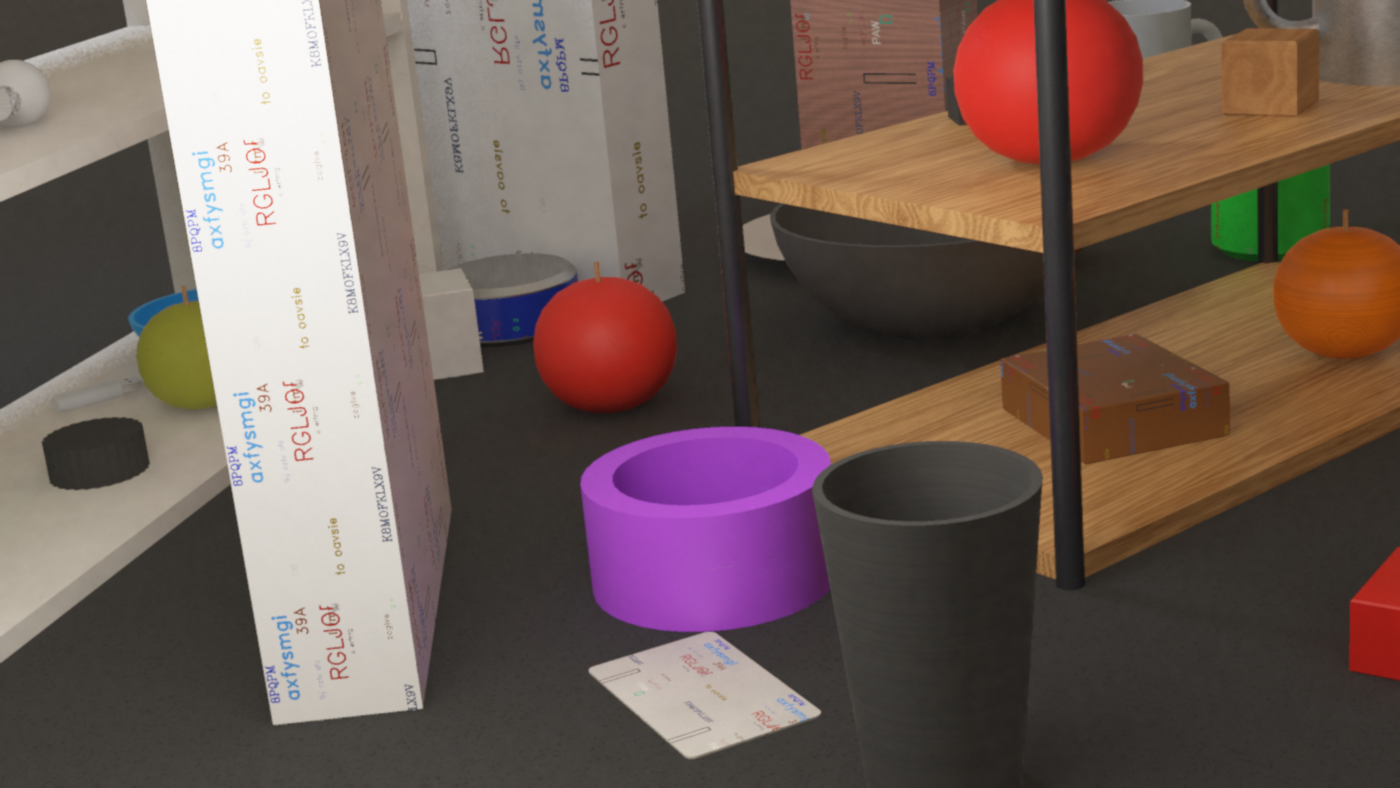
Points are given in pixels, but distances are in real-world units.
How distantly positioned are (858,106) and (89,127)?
23.59 inches

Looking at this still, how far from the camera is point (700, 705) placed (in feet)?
2.443

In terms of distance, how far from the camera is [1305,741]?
0.683 m

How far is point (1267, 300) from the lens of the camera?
1.113 meters

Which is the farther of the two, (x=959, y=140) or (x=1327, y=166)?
(x=1327, y=166)

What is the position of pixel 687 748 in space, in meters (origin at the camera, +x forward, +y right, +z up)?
(0.715, -0.004, -0.123)

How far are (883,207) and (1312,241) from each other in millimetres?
271

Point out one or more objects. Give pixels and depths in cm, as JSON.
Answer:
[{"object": "box", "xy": [1124, 397], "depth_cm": 91.0}, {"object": "cup", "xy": [935, 607], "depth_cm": 61.7}]

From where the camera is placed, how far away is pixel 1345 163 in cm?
143.0

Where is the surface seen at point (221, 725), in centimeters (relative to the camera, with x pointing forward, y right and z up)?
(76.6, -17.8, -12.3)

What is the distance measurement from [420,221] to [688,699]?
563mm

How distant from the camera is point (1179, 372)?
935mm

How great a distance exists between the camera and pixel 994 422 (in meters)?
0.970

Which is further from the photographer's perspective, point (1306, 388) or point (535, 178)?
point (535, 178)

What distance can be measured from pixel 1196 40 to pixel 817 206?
1.167 meters

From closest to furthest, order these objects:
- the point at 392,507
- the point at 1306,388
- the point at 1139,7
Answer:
the point at 392,507
the point at 1306,388
the point at 1139,7

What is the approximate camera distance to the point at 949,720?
0.633 metres

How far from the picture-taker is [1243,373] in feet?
3.294
